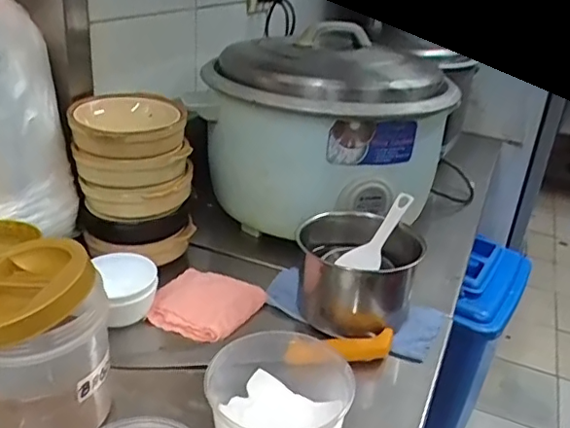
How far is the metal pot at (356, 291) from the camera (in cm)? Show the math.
Edge pixels: (297, 243), (425, 243)
Physical size ≈ 18.3 cm
Size in the image = 425 - 297 = 128 px
Focal length ≈ 560 px
Distance = focal length · physical size / size in the image = 560 · 18.3 / 128 = 80.1 cm
